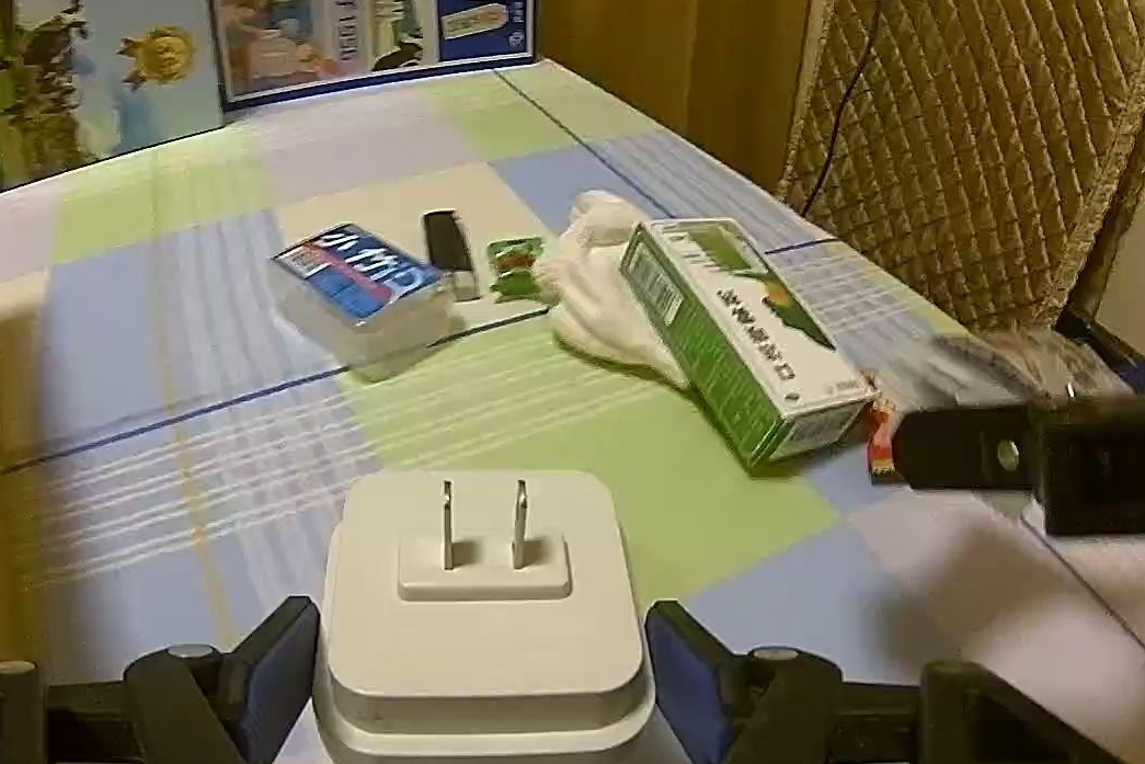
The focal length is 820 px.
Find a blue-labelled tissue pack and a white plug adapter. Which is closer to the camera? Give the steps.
Blue-labelled tissue pack: pixel (365, 282), depth ≈ 36.9 cm
White plug adapter: pixel (480, 600), depth ≈ 13.7 cm
Comparison: 13.7 < 36.9
Closer: white plug adapter
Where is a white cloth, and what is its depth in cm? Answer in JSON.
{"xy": [606, 304], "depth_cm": 35.5}
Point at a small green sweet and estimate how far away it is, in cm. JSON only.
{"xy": [515, 265], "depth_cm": 41.3}
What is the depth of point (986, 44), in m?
0.665
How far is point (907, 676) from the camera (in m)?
0.241
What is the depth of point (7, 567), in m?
0.268
